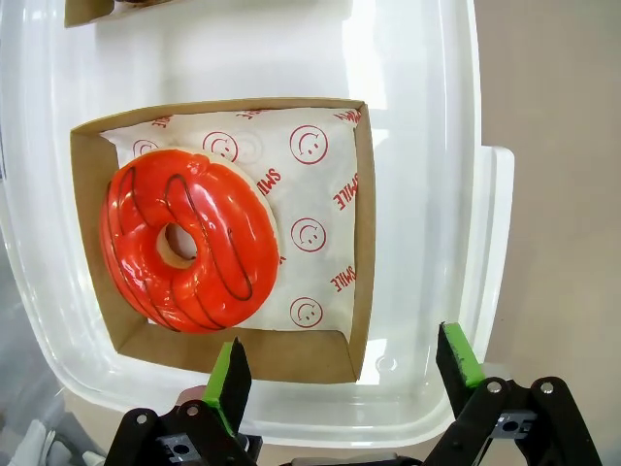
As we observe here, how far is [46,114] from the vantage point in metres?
0.169

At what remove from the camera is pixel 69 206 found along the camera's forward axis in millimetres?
188

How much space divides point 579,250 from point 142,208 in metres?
0.238

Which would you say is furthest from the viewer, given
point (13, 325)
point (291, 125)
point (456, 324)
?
point (13, 325)

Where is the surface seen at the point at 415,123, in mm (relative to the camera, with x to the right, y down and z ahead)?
(48, -51, 148)

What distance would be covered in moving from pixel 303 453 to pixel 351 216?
0.642 ft

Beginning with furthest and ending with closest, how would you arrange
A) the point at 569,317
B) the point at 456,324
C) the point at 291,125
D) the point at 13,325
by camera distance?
1. the point at 13,325
2. the point at 569,317
3. the point at 291,125
4. the point at 456,324

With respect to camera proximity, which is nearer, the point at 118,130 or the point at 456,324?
the point at 456,324

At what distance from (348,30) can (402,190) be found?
7.8 centimetres

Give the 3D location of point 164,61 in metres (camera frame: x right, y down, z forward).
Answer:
(-0.073, -0.088, 0.151)

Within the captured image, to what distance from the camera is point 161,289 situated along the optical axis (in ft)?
0.505

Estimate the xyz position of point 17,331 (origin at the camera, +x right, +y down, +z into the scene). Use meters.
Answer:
(-0.242, 0.078, 0.213)

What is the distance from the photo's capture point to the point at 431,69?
139 mm

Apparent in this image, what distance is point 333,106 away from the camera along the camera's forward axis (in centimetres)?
13.5

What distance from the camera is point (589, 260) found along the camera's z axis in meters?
0.169

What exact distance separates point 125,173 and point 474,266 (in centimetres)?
16.7

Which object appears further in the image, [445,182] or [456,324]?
[445,182]

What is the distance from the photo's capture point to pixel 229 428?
0.332 feet

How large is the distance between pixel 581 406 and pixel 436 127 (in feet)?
0.868

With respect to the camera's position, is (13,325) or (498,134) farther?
(13,325)

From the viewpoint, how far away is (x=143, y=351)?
0.181m

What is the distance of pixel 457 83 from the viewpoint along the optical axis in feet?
0.451

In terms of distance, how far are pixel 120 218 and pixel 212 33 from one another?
9.8cm
